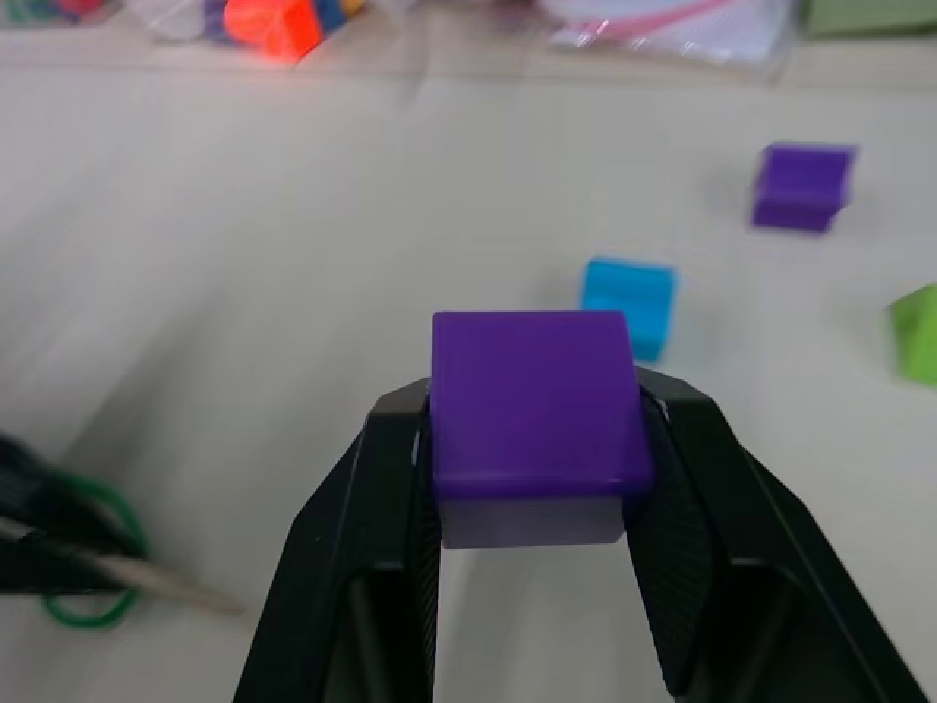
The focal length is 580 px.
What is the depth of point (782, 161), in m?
0.225
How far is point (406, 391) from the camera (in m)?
0.087
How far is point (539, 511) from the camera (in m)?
0.077
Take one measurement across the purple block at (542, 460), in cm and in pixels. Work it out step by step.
True size ≈ 3.5 cm
Endpoints: (538, 312), (545, 545)
Size in pixels = sqrt((545 - 538)^2 + (545 - 312)^2) = 233 px
